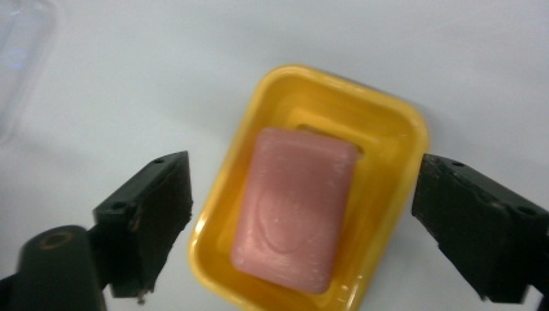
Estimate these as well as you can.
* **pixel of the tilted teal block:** Not in the image
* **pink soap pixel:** (294, 206)
